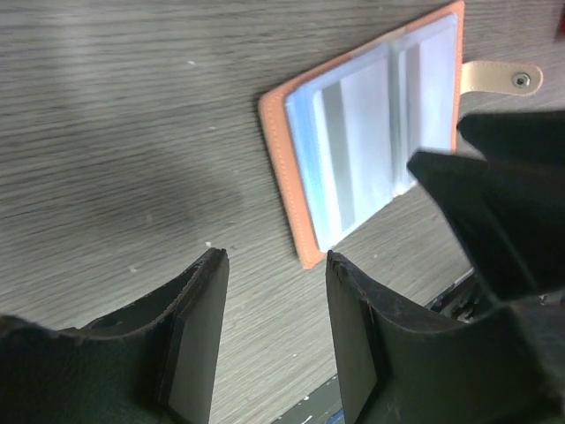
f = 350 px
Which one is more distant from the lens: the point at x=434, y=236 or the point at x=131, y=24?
the point at x=434, y=236

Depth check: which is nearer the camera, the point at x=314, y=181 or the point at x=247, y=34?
the point at x=247, y=34

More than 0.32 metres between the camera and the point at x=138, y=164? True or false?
false

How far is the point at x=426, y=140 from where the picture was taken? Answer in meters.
approx. 0.229 metres

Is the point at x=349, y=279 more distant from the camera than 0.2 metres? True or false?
false

